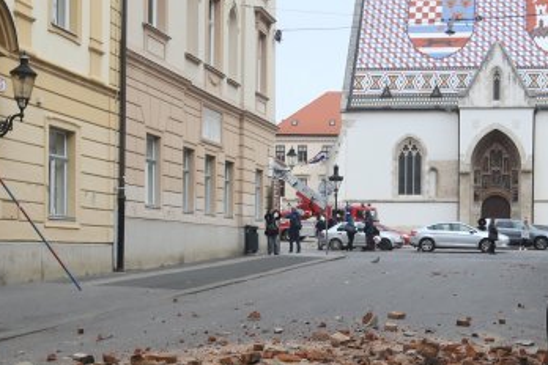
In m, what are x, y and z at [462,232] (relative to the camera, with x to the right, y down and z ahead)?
(9.31, 2.43, 47.06)

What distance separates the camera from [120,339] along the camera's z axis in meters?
11.4

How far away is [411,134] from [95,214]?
158ft

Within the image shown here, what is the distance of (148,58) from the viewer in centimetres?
2369

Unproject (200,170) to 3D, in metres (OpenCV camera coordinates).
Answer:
(-2.03, -0.31, 27.77)

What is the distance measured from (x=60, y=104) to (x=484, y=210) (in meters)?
51.0

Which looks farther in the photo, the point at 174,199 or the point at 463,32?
the point at 463,32

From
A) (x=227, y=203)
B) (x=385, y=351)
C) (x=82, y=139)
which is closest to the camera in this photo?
(x=385, y=351)

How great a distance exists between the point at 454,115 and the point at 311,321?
5558 cm

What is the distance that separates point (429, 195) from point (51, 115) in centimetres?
4958

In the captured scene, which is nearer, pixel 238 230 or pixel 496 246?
pixel 238 230

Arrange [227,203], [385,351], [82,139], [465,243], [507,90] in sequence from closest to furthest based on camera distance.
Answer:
[385,351] < [82,139] < [227,203] < [465,243] < [507,90]

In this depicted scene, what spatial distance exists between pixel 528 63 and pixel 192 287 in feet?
174

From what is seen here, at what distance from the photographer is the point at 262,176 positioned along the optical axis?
34.0m

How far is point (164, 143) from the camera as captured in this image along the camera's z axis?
24945 mm

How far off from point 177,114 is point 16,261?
881cm

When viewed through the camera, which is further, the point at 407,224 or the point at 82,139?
the point at 407,224

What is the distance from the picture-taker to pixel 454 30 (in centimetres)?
6844

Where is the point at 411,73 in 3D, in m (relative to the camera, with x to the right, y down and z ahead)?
(9.72, -7.70, 67.94)

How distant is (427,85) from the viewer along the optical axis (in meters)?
67.2

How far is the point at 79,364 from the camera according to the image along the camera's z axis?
912cm

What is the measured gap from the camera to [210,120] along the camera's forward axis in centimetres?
2875

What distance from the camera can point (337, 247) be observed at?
46.8m
